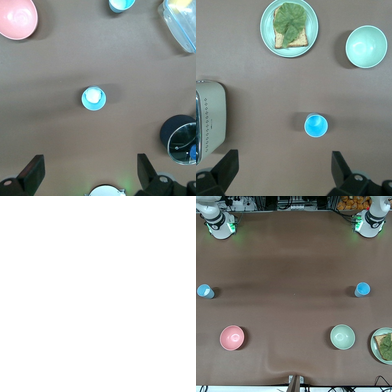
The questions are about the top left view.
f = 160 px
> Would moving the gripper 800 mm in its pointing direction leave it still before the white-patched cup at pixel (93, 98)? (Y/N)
N
